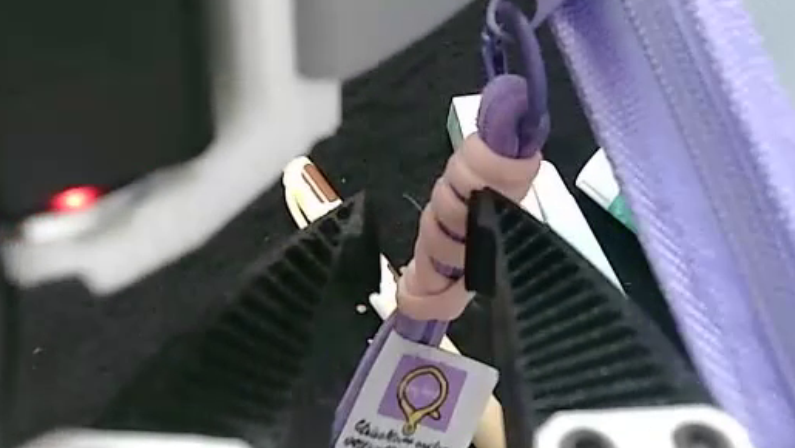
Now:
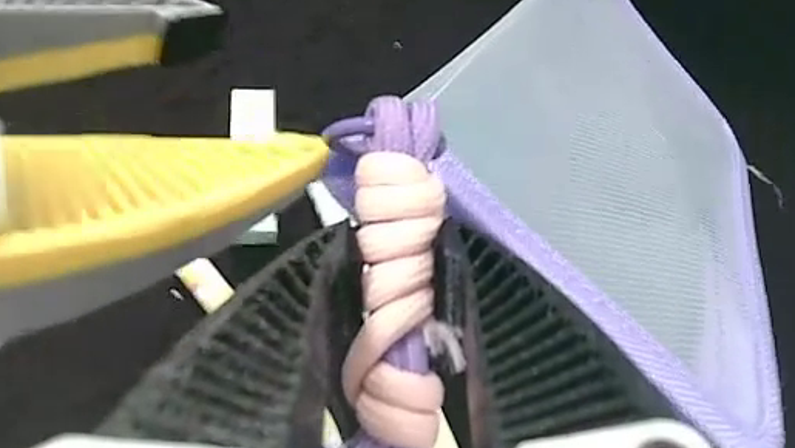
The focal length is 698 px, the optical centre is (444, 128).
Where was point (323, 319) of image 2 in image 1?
on the gripper
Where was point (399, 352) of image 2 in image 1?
moved
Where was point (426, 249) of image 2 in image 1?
moved
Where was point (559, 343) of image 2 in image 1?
on the gripper
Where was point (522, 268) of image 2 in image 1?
on the gripper
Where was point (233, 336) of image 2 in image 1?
on the gripper
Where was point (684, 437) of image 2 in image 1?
on the gripper
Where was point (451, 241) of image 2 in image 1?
on the gripper
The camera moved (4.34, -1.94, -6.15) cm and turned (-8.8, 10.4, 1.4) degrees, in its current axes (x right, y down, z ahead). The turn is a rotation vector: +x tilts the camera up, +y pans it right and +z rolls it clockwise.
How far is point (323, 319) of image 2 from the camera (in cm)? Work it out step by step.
In image 1: it moves with the camera, so can't triangulate
Depth: about 10.4 cm
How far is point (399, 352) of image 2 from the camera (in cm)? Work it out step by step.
In image 1: it moved, so can't triangulate
Depth: about 11.8 cm
